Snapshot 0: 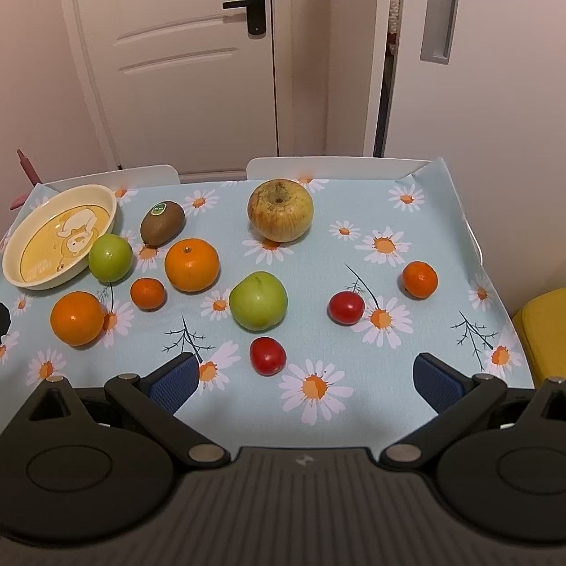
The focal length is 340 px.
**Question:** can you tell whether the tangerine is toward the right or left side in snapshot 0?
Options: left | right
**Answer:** right

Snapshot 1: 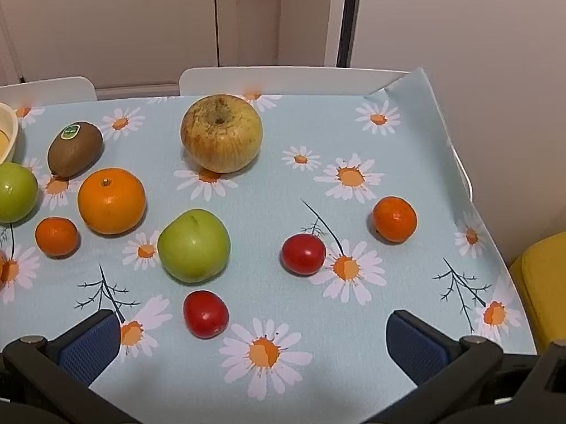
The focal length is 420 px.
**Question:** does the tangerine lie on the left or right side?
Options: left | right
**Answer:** right

